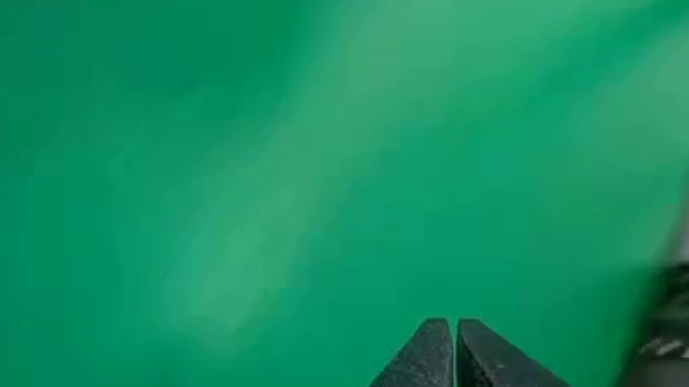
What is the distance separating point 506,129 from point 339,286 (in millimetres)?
157

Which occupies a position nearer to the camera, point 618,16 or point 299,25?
point 299,25

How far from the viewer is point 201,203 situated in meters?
0.276

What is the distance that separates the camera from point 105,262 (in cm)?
25.4

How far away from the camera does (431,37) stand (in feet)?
1.160

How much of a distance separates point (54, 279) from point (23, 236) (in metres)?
0.021

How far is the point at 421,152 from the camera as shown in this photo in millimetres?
332

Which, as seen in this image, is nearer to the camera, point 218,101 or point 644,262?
point 218,101

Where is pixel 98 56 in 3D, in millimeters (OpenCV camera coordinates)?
(-110, -61, 273)

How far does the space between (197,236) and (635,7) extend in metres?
0.389

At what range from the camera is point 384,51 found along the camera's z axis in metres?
0.337

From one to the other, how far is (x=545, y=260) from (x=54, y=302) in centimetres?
27.2

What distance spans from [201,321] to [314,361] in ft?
0.192

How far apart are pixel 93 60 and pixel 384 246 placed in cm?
16.5

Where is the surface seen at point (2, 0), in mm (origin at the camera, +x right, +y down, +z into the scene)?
(-144, -81, 263)

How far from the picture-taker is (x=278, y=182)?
0.961ft

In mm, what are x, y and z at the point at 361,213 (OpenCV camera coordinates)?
(10, 11, 307)

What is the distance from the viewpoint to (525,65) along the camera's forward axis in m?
0.382

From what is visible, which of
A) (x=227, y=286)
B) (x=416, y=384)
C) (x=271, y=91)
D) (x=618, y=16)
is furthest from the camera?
(x=618, y=16)

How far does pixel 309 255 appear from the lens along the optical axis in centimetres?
29.1

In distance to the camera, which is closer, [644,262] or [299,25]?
[299,25]

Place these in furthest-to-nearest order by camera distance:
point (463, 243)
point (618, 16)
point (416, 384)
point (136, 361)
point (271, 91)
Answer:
point (618, 16)
point (463, 243)
point (271, 91)
point (136, 361)
point (416, 384)

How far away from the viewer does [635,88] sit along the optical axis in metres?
0.427
